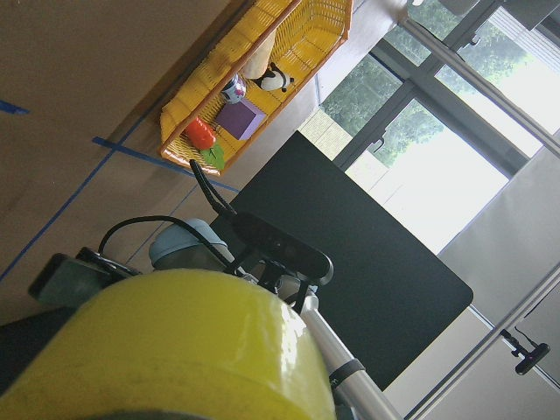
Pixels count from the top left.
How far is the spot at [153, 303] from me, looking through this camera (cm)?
11.2cm.

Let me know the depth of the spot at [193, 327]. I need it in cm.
10.4cm.

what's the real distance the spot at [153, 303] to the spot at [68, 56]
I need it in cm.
39.1cm.

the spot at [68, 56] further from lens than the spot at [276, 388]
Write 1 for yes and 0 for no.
1

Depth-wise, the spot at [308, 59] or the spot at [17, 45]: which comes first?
The spot at [17, 45].

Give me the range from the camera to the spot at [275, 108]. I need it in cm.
83.8cm.

